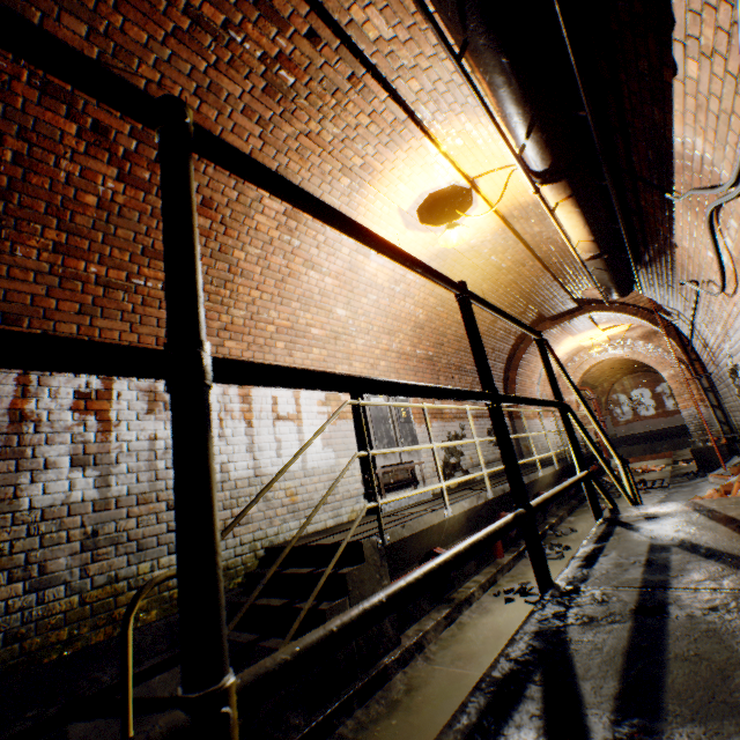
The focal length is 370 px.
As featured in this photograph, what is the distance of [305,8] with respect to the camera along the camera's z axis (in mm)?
2650

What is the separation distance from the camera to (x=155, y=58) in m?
2.81

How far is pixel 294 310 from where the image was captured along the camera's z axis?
4.95m

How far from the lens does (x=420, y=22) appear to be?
2.83 m

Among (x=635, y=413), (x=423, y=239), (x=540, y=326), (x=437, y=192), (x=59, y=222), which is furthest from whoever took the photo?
(x=635, y=413)

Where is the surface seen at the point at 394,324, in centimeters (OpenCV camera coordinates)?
(44, -82, 661)

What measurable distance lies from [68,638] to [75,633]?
4 centimetres

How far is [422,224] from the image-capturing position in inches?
208

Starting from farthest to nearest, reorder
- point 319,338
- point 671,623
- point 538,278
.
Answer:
point 538,278 → point 319,338 → point 671,623

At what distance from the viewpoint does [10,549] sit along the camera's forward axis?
101 inches

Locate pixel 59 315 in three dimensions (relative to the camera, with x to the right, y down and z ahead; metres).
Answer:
(-2.60, -0.46, 3.10)

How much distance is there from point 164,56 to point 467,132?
112 inches

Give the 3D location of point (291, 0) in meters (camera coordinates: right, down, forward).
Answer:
(-0.55, -2.59, 2.59)

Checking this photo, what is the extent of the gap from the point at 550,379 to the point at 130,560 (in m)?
3.58

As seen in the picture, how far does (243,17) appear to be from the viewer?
2.63m

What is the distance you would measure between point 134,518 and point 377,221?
171 inches

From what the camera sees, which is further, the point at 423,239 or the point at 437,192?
the point at 423,239

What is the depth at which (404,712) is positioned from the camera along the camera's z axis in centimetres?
241

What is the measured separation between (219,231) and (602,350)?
610 inches

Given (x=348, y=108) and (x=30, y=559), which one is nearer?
(x=30, y=559)

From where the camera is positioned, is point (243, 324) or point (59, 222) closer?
point (59, 222)

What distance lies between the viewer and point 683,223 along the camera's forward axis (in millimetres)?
3824

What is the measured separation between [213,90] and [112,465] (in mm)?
3282
